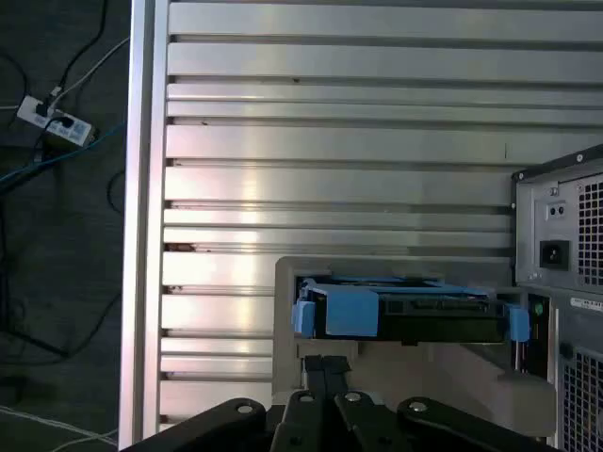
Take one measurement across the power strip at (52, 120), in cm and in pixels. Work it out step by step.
Physical size ≈ 24.2 cm
Endpoints: (20, 105), (93, 139)
Size in pixels = √((93 − 20)² + (139 − 105)²) = 81 px
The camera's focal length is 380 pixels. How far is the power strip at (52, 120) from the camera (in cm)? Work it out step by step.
Distance from the camera = focal length × physical size ÷ size in pixels = 380 × 24.2 ÷ 81 = 113.5 cm
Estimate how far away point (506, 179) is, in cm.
35.3
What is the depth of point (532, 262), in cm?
33.0
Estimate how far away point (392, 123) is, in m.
0.355
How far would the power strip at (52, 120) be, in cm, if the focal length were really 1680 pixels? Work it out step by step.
Distance from the camera = focal length × physical size ÷ size in pixels = 1680 × 24.2 ÷ 81 = 501.9 cm
